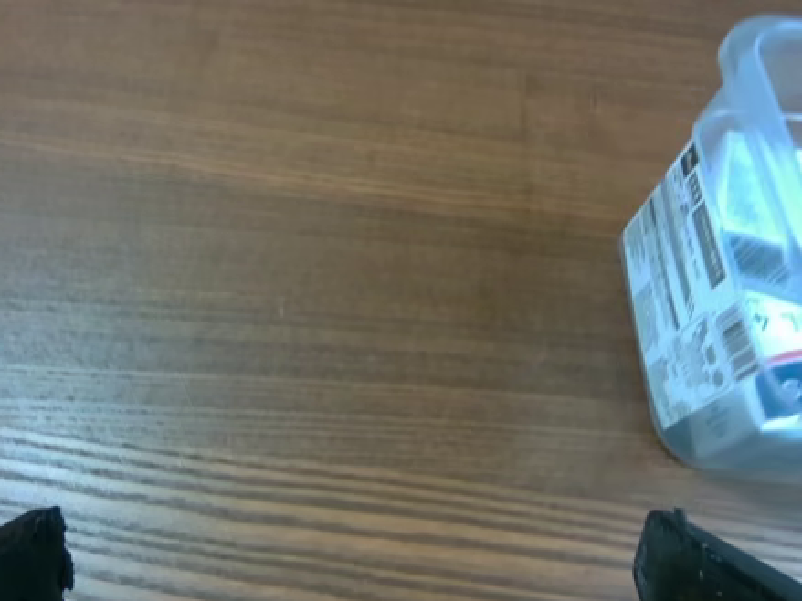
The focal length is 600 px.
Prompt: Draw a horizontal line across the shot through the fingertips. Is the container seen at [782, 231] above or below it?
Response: above

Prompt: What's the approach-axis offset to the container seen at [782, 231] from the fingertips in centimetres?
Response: 7.7 cm

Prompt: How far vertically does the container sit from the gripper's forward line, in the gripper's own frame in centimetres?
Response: up by 2.9 cm

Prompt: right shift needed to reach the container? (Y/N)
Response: Y

